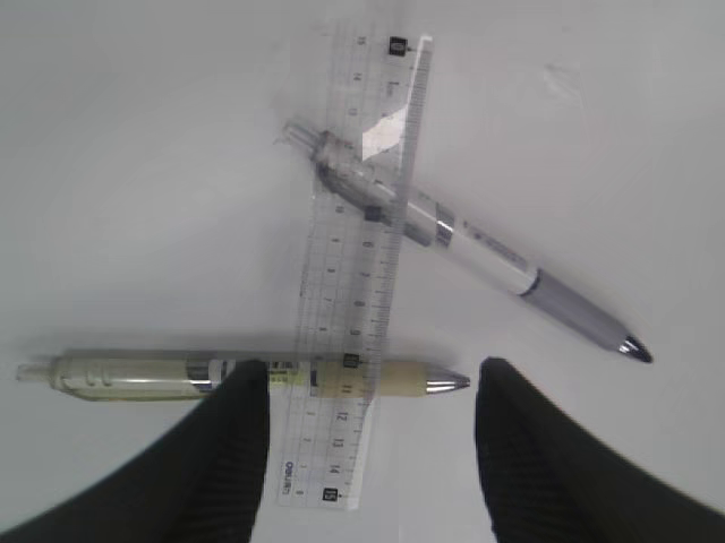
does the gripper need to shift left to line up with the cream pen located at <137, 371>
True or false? True
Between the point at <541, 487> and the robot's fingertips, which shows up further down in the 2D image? The point at <541, 487>
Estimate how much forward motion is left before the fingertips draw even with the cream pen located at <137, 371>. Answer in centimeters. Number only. 5.4
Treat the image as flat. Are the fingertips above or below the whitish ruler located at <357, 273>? Below
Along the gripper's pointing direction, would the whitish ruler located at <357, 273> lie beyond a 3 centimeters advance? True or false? True
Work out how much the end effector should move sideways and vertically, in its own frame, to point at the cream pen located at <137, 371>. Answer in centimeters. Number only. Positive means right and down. (-7.6, 2.8)
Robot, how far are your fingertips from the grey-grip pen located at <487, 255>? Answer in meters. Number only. 0.077
